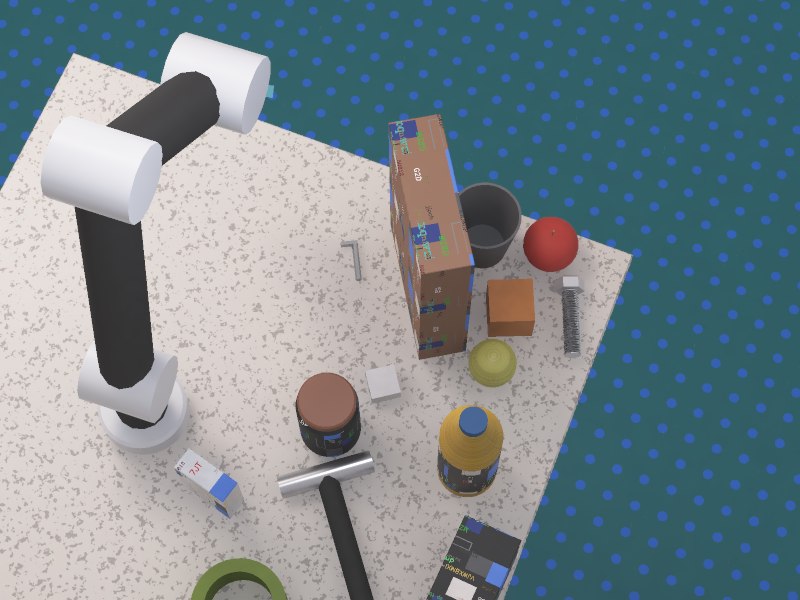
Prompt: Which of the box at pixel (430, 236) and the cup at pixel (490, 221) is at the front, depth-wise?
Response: The box

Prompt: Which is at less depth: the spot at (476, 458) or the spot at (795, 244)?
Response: The spot at (476, 458)

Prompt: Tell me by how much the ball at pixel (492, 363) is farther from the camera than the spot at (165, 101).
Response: 0.36 metres

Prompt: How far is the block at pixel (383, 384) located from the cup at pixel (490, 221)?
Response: 0.25 metres

